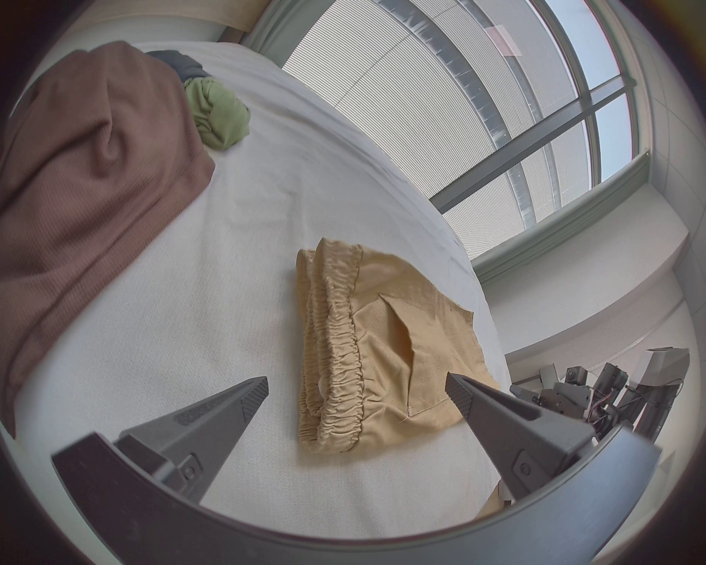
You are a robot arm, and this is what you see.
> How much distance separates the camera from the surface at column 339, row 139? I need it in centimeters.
The camera is 43.9 centimeters from the surface at column 339, row 139.
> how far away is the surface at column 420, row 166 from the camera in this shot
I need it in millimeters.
Depth: 1139 millimeters.
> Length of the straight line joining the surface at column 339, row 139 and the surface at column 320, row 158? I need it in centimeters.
Somewhere around 20.2 centimeters.
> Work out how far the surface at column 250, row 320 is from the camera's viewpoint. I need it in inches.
Estimated at 5.0 inches.
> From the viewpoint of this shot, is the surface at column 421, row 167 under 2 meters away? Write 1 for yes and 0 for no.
1
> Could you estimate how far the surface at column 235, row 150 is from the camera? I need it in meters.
It's roughly 0.181 meters from the lens.
